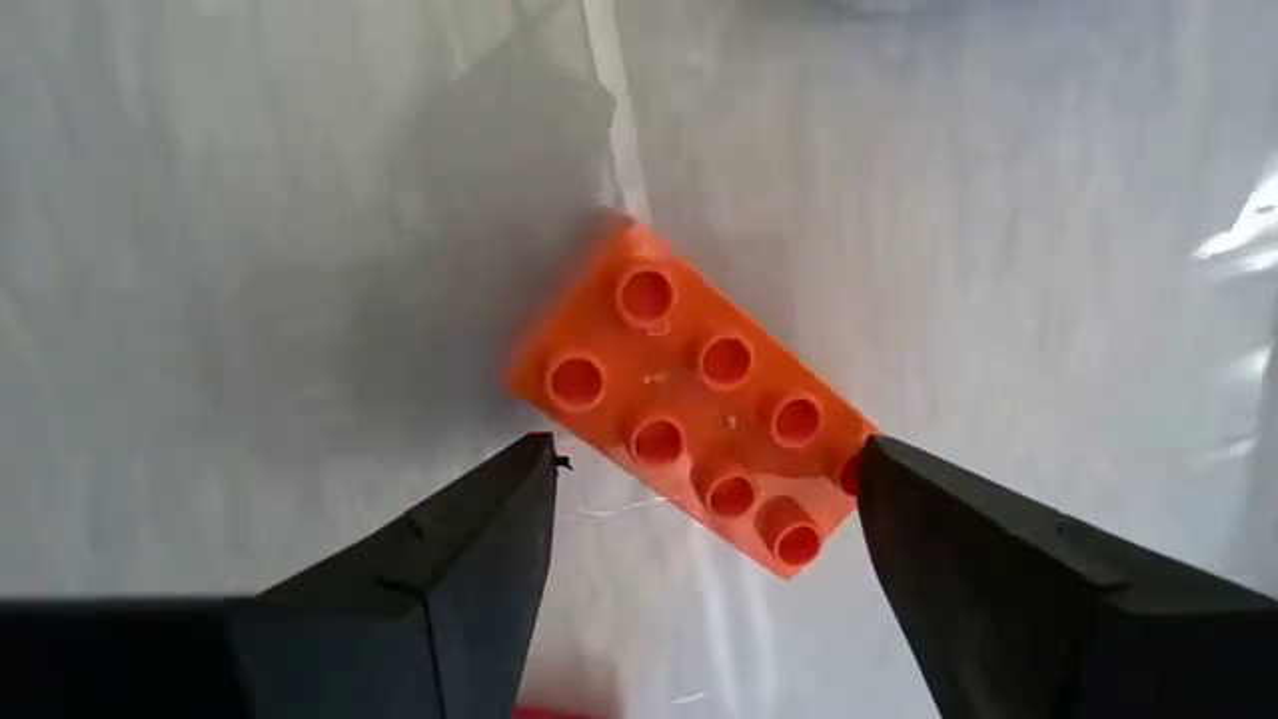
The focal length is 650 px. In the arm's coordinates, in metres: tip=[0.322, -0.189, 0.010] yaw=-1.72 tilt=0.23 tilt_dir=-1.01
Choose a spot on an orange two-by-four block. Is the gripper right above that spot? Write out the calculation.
Orange two-by-four block: pixel (693, 418)
Spot straight below the gripper: (696, 466)
Gap right in the picture ~ -0.003 m
Gap up in the picture ~ 0.011 m
Picture right, in the arm's axes = (cos(yaw), sin(yaw)) = (cos(-1.72), sin(-1.72)) = (-0.149, -0.989)
Picture up, in the arm's axes = (-sin(yaw), cos(yaw)) = (0.989, -0.149)
Move = gap right * picture right + gap up * picture up = -0.003 * (-0.149, -0.989) + 0.011 * (0.989, -0.149) = (0.011, 0.001) m
Goal = tip + move = (0.322, -0.189) + (0.011, 0.001) = (0.333, -0.188) m
Length of the move = sqrt(0.011**2 + 0.001**2) = 0.011 m
Lined up (within 0.02 m)? 0.011 < 0.02, so yes
